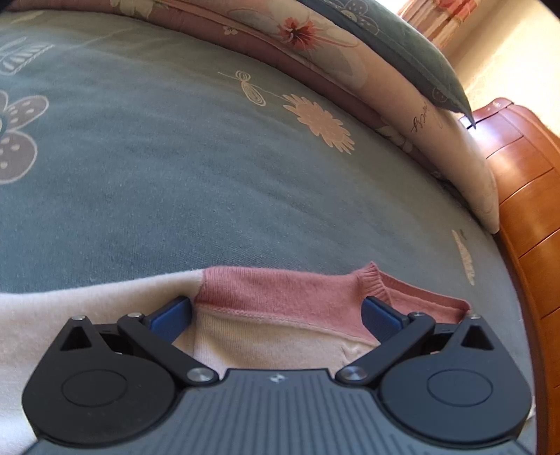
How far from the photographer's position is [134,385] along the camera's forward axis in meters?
0.050

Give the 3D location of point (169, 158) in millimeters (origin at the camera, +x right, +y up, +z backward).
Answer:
(-89, 64, -197)

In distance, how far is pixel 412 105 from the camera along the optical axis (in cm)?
47.8

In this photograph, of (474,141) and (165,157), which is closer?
(165,157)

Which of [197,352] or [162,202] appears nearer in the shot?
[197,352]

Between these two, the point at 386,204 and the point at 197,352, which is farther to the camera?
the point at 386,204

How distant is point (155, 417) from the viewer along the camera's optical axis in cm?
4.2

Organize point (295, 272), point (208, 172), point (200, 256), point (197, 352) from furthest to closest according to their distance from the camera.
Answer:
point (208, 172), point (295, 272), point (200, 256), point (197, 352)

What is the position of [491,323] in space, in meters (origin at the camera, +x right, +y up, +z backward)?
(0.430, -0.175, -0.366)

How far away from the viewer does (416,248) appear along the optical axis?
33.2cm

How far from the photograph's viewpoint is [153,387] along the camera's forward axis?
0.167ft

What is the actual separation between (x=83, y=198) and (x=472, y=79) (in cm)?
219.3

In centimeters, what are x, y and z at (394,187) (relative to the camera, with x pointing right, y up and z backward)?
(20.3, 8.4, -41.3)

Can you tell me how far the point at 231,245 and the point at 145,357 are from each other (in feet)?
0.382

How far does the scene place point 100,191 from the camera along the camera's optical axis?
0.489 feet

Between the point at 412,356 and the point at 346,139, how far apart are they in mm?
416

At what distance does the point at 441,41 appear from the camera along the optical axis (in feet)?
4.124

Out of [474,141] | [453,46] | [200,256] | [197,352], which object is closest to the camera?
[197,352]

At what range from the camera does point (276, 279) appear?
0.171m

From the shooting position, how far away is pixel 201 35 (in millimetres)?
411

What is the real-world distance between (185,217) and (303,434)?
0.160 meters

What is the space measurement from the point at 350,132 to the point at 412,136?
8.18 inches

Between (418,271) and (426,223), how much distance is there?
15.2 cm
